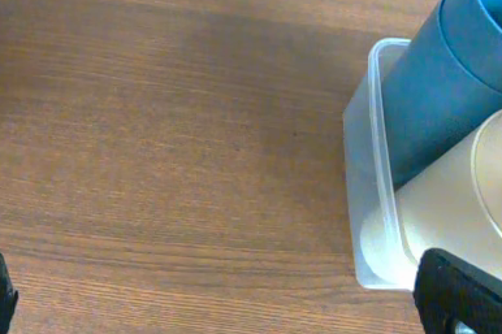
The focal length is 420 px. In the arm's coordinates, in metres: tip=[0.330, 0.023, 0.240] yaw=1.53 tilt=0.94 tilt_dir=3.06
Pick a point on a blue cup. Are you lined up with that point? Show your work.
Blue cup: at (438, 102)
Going straight down, the gripper lands at: (194, 321)
Error right in the picture ≈ 0.143 m
Error up in the picture ≈ 0.118 m
Picture right, in the arm's axes = (cos(yaw), sin(yaw)) = (cos(1.53), sin(1.53)) = (0.041, 0.999)
Picture up, in the arm's axes = (-sin(yaw), cos(yaw)) = (-0.999, 0.041)
Move = error right × picture right + error up × picture up = 0.143 × (0.041, 0.999) + 0.118 × (-0.999, 0.041) = (-0.112, 0.148) m
New position = tip + move = (0.330, 0.023) + (-0.112, 0.148) = (0.218, 0.171) m
Distance to move = √((-0.112)² + 0.148²) = 0.186 m
Lined up (within 0.02 m)? 0.186 ≥ 0.02, so no
